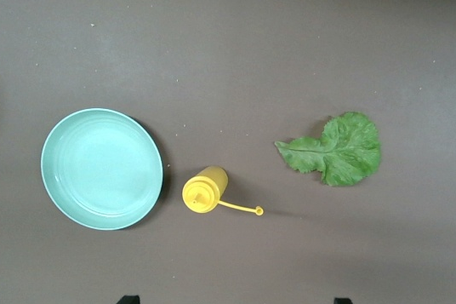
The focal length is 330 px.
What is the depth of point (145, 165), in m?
0.544
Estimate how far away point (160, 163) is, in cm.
53.1
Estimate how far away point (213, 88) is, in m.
0.527
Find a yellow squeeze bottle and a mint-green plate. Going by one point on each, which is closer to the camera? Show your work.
Yellow squeeze bottle: pixel (203, 190), depth: about 40.4 cm
Mint-green plate: pixel (101, 167), depth: about 54.7 cm
Depths: 40.4 < 54.7
Closer: yellow squeeze bottle
